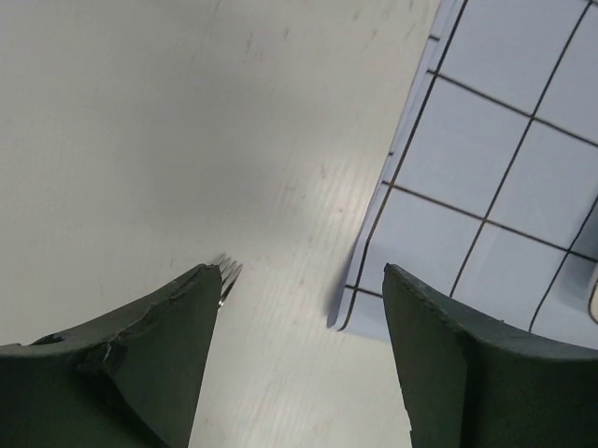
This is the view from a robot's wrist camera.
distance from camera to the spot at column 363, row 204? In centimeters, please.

about 27.2 cm

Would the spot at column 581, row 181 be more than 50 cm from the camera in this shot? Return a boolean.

false

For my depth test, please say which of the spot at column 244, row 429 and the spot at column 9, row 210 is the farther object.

the spot at column 244, row 429

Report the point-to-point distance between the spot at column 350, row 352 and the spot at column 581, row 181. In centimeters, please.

about 22.7 cm

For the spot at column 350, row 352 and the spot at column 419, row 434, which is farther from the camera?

the spot at column 350, row 352

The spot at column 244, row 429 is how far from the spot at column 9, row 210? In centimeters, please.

about 24.7 cm

